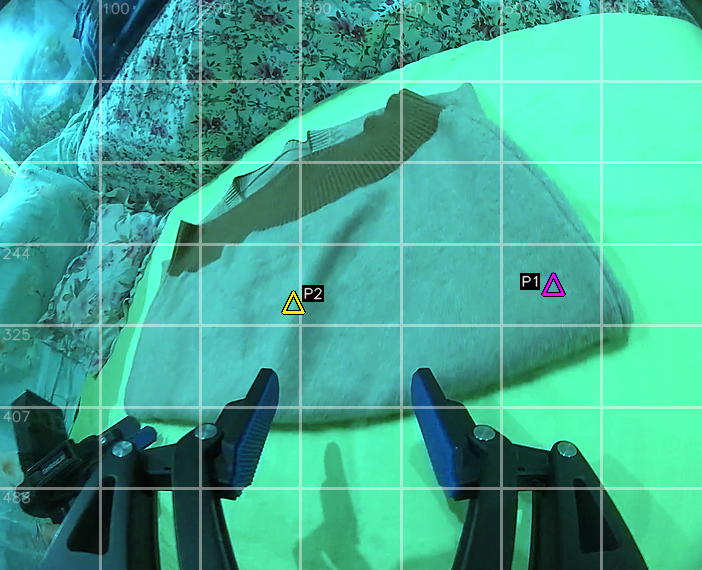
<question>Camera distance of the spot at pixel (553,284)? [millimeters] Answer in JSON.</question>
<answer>{"answer_mm": 105}</answer>
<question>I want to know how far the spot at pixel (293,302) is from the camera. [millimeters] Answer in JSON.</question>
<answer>{"answer_mm": 198}</answer>
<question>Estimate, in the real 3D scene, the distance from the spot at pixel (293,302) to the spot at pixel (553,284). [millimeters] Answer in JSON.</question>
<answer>{"answer_mm": 156}</answer>
